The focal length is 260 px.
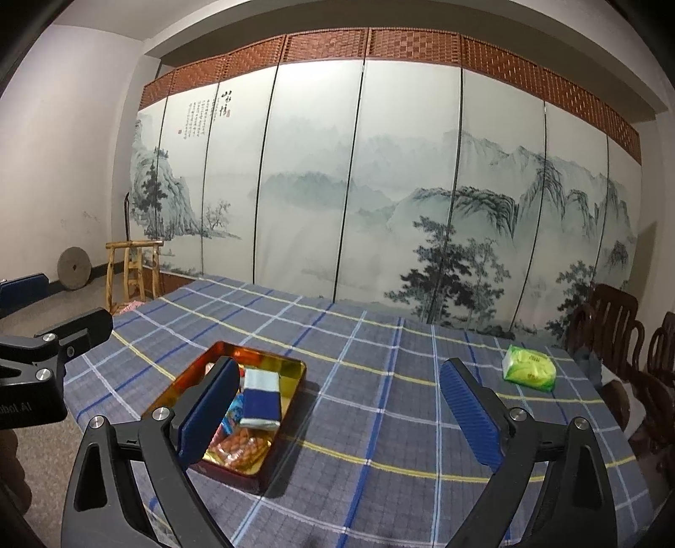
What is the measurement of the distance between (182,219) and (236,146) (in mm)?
671

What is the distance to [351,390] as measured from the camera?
437 mm

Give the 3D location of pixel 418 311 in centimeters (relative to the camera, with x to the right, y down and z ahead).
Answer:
(39.1, 12.8, 123.7)

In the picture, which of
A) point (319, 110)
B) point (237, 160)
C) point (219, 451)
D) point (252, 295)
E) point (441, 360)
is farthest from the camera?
point (237, 160)

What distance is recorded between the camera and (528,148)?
886mm

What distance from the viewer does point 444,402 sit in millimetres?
415

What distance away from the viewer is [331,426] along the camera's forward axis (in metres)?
0.348

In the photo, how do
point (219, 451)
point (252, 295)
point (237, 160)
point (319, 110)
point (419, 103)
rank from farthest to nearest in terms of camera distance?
1. point (237, 160)
2. point (319, 110)
3. point (419, 103)
4. point (252, 295)
5. point (219, 451)

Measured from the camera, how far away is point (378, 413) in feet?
1.266

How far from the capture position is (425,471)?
274 millimetres

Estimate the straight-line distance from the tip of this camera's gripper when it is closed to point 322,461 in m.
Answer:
0.251

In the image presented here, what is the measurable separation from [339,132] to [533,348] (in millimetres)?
1218

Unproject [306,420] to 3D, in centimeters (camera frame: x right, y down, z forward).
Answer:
(-4.9, 20.4, 35.4)

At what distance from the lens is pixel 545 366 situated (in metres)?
0.439

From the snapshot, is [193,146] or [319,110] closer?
[319,110]

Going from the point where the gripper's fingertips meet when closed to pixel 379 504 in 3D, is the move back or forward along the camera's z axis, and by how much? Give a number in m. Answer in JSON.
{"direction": "forward", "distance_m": 0.096}

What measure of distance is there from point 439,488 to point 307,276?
120.4 centimetres

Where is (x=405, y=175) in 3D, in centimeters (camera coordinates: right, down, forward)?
(30.2, -50.2, 108.4)

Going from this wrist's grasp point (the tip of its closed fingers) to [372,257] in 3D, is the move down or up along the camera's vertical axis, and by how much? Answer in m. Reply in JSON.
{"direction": "up", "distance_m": 0.173}

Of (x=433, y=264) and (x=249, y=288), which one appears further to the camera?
(x=433, y=264)

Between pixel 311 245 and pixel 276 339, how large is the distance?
814mm

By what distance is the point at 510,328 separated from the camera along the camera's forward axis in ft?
3.851

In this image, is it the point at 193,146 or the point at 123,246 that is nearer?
the point at 123,246

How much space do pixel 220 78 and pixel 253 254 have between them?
126.8 centimetres

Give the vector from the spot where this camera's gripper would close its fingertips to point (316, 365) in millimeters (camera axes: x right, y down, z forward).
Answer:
(-45, 121, 365)

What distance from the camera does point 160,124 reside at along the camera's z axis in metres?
1.341

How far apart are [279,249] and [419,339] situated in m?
0.966
